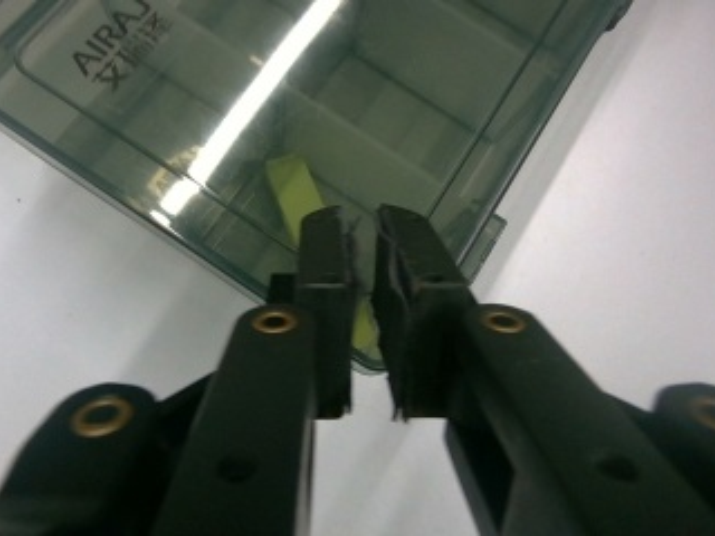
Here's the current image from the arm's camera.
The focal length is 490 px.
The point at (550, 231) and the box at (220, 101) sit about one hundred twenty-two millimetres from each other.
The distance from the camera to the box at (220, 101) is one hundred twenty-four millimetres.
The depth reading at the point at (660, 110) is one hundred ninety-eight millimetres.
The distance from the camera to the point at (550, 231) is one hundred seventy-nine millimetres.
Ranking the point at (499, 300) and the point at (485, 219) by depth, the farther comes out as the point at (499, 300).
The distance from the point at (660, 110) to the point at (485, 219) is one hundred twenty-five millimetres.
